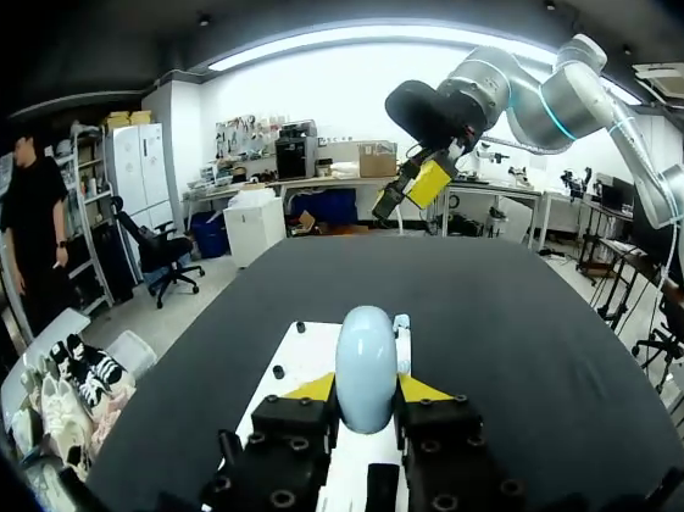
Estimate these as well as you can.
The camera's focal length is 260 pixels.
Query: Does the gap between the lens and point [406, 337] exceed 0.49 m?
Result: no
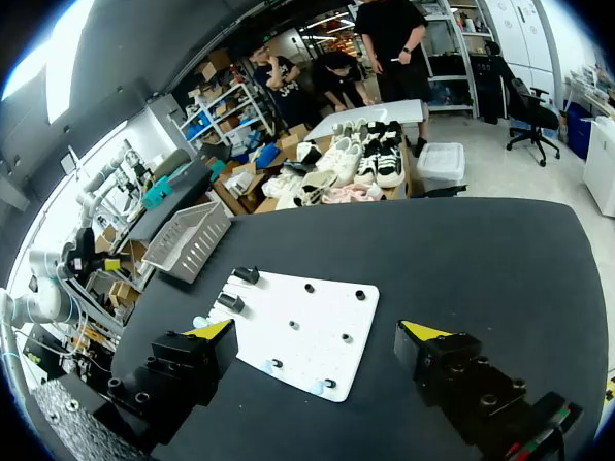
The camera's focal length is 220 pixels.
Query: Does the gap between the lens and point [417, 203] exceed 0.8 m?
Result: no
